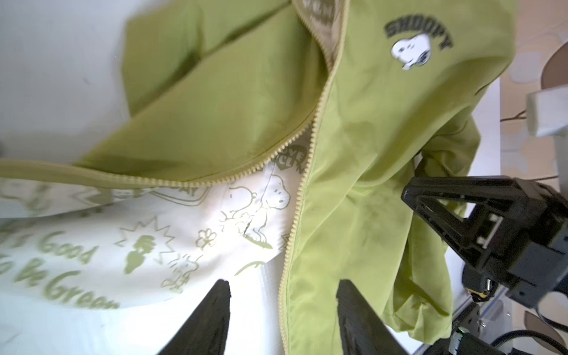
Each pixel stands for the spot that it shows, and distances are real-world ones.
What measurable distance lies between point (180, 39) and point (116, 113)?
2.59 inches

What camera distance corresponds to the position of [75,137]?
0.13 meters

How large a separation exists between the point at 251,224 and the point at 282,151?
5.9cm

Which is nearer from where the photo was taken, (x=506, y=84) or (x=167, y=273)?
(x=167, y=273)

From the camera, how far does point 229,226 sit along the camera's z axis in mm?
147

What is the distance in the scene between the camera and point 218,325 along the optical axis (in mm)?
81

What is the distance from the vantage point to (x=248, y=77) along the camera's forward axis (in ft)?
0.50

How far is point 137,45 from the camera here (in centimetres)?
13.9

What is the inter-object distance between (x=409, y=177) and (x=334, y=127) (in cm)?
13.5

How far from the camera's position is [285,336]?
7.40 inches

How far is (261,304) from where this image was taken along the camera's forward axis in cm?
19.9

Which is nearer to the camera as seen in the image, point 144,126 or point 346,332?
point 346,332

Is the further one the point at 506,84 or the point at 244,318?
the point at 506,84

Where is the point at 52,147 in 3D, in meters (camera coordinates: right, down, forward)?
(-0.147, -0.018, 0.130)

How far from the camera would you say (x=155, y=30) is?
13.8 cm

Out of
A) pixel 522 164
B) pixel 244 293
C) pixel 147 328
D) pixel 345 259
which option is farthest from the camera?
pixel 522 164

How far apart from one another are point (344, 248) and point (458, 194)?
116 mm

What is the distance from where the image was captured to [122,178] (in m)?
0.12

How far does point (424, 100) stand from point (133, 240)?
27.0cm

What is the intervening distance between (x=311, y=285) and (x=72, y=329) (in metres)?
0.18

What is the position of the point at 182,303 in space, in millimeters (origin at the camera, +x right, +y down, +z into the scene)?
(-84, 97, 168)

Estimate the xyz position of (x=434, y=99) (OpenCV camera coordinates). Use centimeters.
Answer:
(14.8, -7.2, 19.9)

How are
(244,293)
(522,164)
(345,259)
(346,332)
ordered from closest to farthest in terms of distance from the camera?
(346,332) → (244,293) → (345,259) → (522,164)
